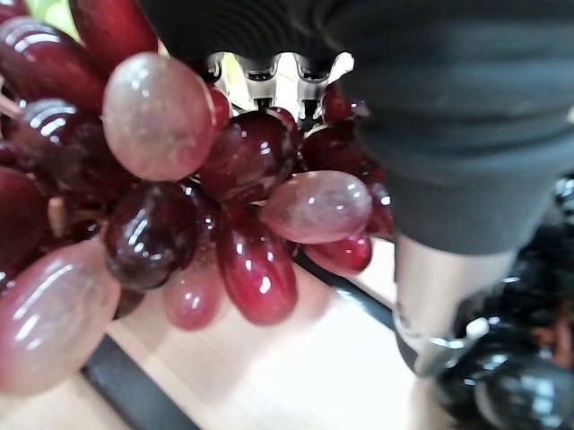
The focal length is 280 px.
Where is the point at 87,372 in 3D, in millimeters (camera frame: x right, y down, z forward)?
(-96, 66, 131)

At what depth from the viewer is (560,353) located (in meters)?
0.10

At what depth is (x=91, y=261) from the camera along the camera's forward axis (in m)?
0.09

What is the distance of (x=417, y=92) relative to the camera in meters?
0.05

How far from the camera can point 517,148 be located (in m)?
0.05

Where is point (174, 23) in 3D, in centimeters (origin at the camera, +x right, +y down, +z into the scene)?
(-3.0, -5.2, 7.0)

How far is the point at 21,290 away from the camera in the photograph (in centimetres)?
8.5

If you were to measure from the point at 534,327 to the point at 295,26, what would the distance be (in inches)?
5.30

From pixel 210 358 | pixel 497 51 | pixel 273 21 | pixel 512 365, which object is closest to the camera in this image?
pixel 497 51

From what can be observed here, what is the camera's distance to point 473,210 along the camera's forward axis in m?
0.06

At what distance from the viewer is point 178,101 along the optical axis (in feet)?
0.25

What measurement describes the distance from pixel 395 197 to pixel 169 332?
0.396 ft

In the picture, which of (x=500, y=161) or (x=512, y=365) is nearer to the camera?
(x=500, y=161)

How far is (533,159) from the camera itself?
0.05m

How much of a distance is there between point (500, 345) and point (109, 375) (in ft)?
0.54

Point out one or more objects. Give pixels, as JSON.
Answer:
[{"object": "red grapes", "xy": [224, 205]}, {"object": "black grapes", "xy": [511, 385]}]

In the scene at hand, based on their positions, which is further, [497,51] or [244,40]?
[244,40]
